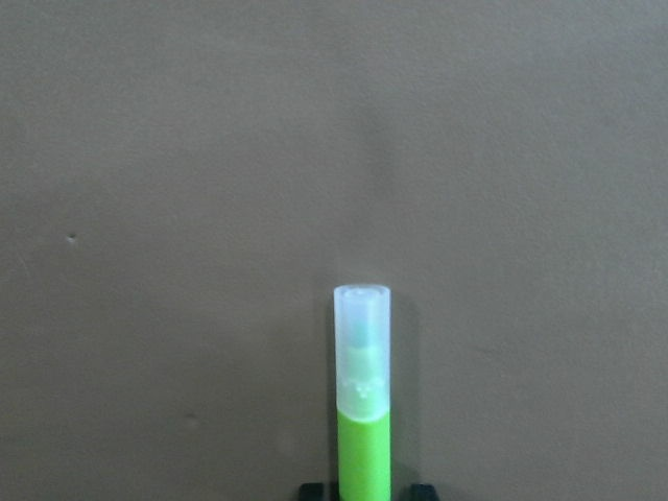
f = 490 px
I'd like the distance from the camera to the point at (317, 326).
~14.4 cm
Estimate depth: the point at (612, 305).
~14.1 cm
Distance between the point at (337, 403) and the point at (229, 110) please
~8.7 cm
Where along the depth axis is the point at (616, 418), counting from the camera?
~14.6 cm
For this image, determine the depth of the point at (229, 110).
~13.4 cm
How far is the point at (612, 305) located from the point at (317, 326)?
~8.6 cm
